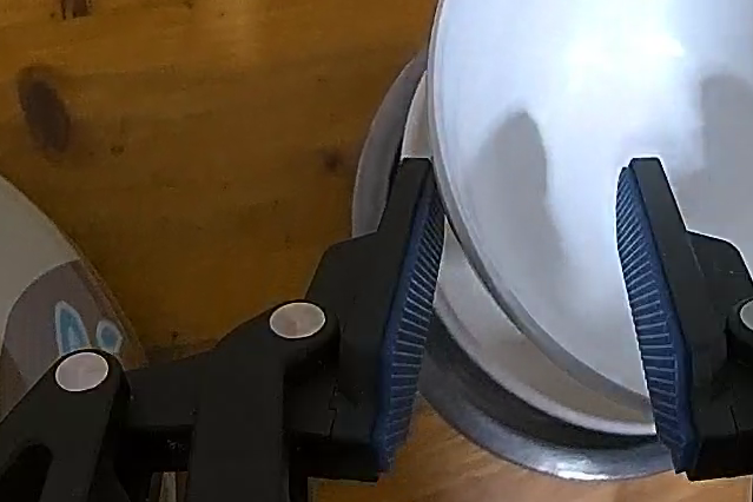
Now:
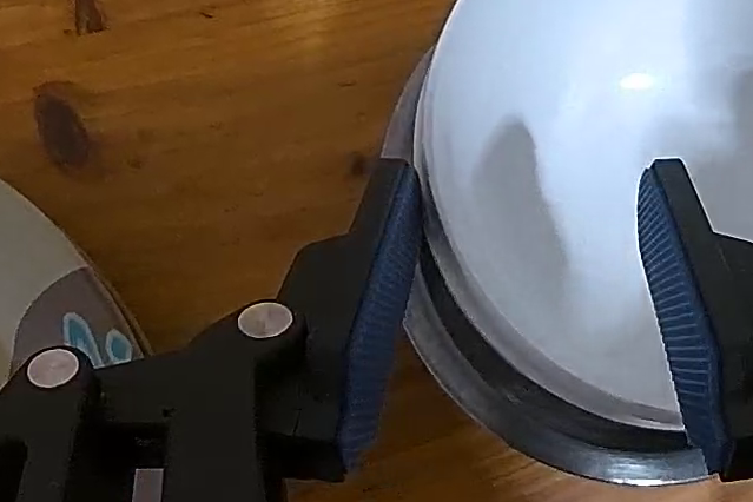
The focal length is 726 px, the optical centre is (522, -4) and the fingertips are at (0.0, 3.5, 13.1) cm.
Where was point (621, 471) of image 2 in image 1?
[562, 465]
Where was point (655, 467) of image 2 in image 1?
[595, 462]
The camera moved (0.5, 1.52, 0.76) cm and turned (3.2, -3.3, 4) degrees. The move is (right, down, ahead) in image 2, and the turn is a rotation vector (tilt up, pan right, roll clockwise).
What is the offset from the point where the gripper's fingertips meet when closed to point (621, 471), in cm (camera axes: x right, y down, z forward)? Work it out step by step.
In image 1: (562, 465)
Lens distortion: too large to triangulate
Depth by eye ≈ 12.1 cm
Right of the camera ≈ 2.0 cm
Down from the camera ≈ 9.5 cm
Offset = (right, down, depth) - fingertips = (2.0, 9.5, 12.1) - (0.0, 3.5, 13.1) = (2.0, 6.0, -1.0) cm
Between the fingers? no
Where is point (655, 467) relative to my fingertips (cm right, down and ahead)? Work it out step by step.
In image 1: (595, 462)
Lens distortion: too large to triangulate
Depth by eye ≈ 12.2 cm
Right of the camera ≈ 2.7 cm
Down from the camera ≈ 9.5 cm
Offset = (right, down, depth) - fingertips = (2.7, 9.5, 12.2) - (0.0, 3.5, 13.1) = (2.7, 6.0, -0.9) cm
Between the fingers? no
